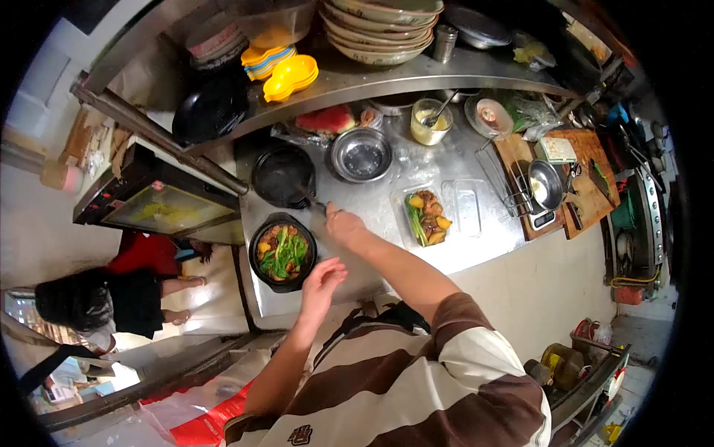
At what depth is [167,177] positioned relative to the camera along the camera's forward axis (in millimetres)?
406

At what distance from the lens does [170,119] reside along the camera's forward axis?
13.13 inches

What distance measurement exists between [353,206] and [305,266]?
206 millimetres

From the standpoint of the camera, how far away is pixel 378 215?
0.605m

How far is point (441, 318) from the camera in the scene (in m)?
0.275

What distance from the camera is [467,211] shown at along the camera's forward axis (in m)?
0.567

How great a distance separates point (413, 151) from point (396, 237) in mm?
262

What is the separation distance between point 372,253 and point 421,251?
9.07 inches

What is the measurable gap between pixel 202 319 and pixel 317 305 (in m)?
1.490

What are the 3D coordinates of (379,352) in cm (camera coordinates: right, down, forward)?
(7.6, 20.6, 35.7)

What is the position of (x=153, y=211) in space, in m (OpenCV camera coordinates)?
(-0.524, -0.065, 0.499)

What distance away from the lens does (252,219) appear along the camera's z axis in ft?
2.162

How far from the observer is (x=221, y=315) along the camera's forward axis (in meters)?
1.400

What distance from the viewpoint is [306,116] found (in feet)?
1.997

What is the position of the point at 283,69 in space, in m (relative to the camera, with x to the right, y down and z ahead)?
(-0.094, -0.291, 0.318)

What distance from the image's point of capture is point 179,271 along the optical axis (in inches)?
59.82

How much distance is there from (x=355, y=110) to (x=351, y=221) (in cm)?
40.1
